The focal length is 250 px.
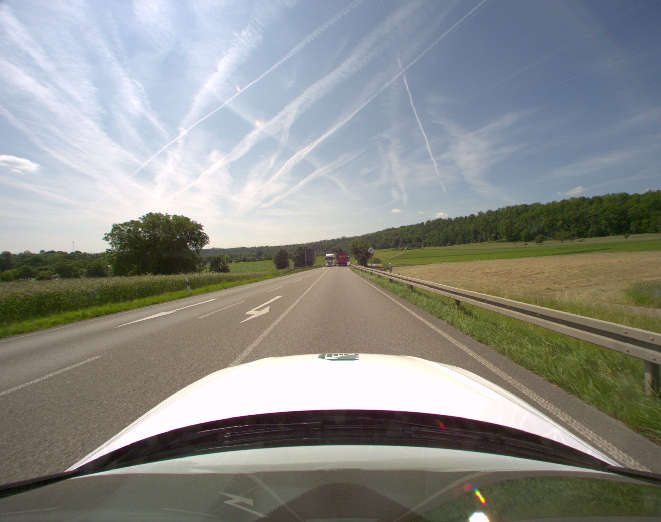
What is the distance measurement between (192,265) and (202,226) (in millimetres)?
9482

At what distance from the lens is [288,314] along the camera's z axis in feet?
23.5

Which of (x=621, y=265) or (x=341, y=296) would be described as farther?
(x=621, y=265)

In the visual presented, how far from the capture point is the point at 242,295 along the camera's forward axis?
39.3 ft

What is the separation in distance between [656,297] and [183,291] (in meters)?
26.6

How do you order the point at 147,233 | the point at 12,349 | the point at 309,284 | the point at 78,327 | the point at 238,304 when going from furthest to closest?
1. the point at 147,233
2. the point at 309,284
3. the point at 238,304
4. the point at 78,327
5. the point at 12,349

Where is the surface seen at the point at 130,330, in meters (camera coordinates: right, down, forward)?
(-4.97, 1.71, 6.00)

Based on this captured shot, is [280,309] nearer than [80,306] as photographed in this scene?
Yes

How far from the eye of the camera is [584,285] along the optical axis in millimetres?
25191

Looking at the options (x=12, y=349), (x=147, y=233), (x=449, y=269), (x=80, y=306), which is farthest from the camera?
(x=449, y=269)

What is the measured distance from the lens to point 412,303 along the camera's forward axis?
8.45m

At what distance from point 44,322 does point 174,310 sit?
317 centimetres

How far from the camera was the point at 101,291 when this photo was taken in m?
10.9

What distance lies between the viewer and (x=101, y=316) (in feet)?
27.0

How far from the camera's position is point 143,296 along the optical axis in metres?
13.0

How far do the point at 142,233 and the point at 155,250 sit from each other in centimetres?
445

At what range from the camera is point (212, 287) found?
55.6 feet

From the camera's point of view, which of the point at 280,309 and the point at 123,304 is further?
the point at 123,304

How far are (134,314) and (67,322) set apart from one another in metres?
1.58

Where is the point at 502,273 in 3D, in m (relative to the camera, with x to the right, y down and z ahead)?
(30.93, 2.54, 45.74)

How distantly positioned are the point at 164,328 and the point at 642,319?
13340mm

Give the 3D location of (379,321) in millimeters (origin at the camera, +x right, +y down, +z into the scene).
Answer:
(1097, 1501, 6117)

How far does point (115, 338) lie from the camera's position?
527 cm
